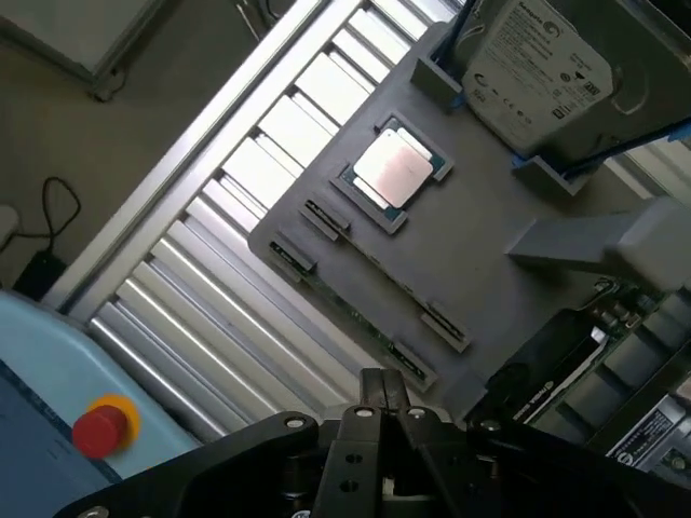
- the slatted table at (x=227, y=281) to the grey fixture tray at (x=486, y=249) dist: 186 millimetres
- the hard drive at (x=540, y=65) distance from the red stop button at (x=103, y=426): 312 millimetres
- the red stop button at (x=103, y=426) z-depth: 254 millimetres
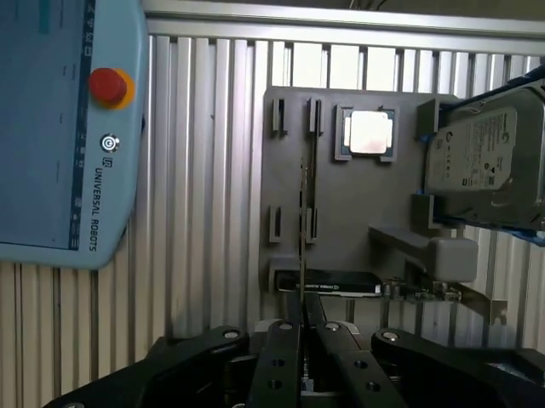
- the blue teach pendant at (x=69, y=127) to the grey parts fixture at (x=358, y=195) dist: 291 millimetres
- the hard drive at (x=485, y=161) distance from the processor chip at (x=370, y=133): 110 millimetres
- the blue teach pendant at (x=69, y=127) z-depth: 311 millimetres
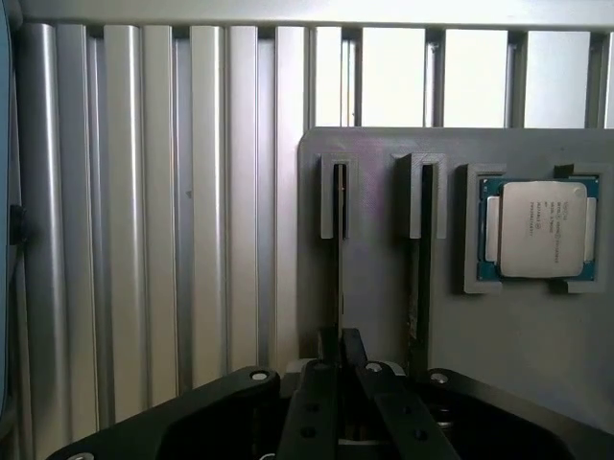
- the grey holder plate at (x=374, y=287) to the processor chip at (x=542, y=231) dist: 77 millimetres
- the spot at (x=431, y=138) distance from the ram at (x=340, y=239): 67 millimetres
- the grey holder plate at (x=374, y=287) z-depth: 178 millimetres
